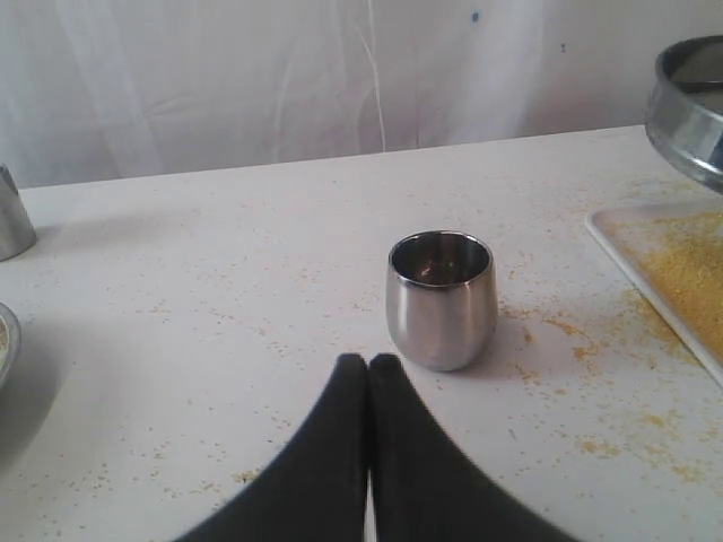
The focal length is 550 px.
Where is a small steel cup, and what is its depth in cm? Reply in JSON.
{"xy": [441, 276], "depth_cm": 39.2}
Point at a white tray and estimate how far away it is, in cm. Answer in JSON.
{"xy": [624, 232], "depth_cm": 51.0}
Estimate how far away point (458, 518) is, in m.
0.063
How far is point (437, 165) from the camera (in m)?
0.678
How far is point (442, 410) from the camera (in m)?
0.341
